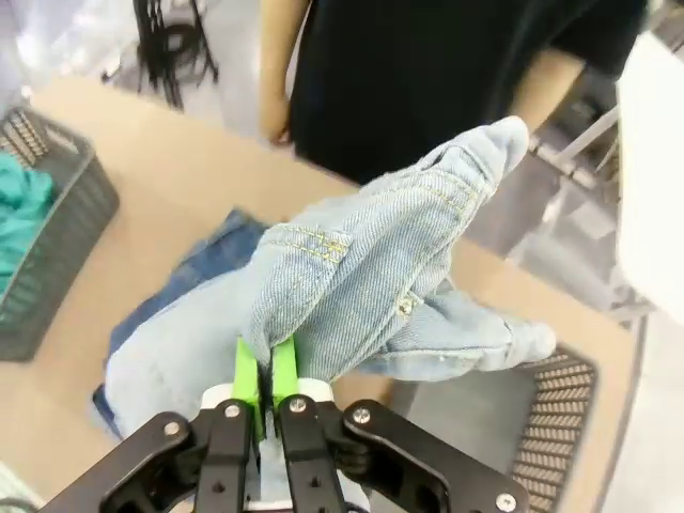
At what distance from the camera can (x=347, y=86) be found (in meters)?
0.48

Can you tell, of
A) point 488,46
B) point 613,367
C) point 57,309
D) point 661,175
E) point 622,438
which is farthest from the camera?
point 622,438

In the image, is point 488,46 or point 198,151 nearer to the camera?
point 488,46

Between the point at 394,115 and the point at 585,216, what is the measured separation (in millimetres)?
1542

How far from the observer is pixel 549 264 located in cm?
146.0

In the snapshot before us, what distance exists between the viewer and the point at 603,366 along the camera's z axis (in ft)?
1.67

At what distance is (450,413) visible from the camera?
1.502 feet

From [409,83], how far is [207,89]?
1439 mm

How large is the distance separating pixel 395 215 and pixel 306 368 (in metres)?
0.06

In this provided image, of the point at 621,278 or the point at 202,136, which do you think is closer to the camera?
the point at 202,136

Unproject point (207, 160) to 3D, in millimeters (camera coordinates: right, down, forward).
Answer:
(-192, -148, 519)

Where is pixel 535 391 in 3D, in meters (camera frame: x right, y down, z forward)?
(0.273, 0.179, 0.478)

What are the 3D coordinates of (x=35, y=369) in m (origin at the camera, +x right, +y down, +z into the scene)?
(-0.418, 0.143, 0.396)

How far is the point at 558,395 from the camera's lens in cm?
42.6

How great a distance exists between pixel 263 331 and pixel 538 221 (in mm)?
1779

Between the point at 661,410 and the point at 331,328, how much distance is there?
1837mm

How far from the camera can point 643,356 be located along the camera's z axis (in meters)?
1.44

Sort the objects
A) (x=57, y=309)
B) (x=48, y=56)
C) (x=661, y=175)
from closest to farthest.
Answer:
(x=57, y=309), (x=661, y=175), (x=48, y=56)

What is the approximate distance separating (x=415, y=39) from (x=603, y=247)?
1.68m

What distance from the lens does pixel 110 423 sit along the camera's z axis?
1.164ft

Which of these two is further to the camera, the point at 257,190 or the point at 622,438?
the point at 622,438

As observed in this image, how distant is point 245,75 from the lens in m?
1.61

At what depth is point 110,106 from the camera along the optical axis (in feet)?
1.73
